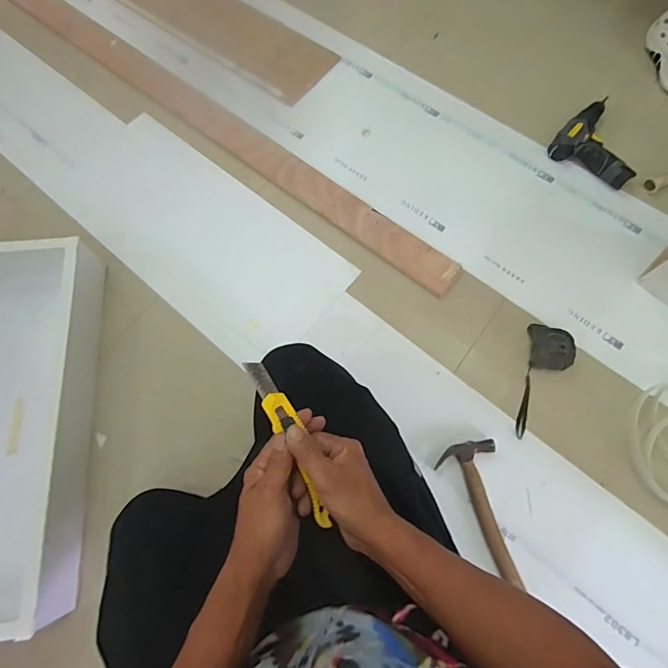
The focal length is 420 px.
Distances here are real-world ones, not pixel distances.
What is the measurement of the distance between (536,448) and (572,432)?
8.8 cm

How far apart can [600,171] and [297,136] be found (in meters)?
0.70

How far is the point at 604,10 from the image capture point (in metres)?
1.03

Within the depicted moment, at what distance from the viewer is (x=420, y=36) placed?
108.6 centimetres

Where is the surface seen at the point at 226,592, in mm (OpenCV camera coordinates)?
(-91, 219, 380)

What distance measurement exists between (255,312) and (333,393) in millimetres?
375

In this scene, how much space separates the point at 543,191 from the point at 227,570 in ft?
3.11

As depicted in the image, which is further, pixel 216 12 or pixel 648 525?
pixel 216 12

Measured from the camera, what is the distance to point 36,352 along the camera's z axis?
869 millimetres

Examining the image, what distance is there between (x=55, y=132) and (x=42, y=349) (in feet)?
1.97

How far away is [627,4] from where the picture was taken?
3.376ft

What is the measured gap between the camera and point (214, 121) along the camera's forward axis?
3.475 ft

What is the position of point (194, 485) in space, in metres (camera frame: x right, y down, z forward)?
(-0.258, 0.279, 0.816)

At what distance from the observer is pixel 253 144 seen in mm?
1015

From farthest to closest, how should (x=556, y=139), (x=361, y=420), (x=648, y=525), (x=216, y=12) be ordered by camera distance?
(x=216, y=12)
(x=556, y=139)
(x=648, y=525)
(x=361, y=420)

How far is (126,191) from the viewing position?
103.4 centimetres

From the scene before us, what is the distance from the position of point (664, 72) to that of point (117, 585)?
1.53 metres

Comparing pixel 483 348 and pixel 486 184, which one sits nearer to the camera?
pixel 483 348

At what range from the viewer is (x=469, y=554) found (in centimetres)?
73.9

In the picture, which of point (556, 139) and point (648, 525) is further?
point (556, 139)

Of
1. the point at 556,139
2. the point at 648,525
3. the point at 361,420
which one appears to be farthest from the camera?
the point at 556,139

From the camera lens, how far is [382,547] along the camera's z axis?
39.8 cm

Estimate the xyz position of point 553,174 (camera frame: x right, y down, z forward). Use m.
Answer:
(0.505, -0.368, 0.928)
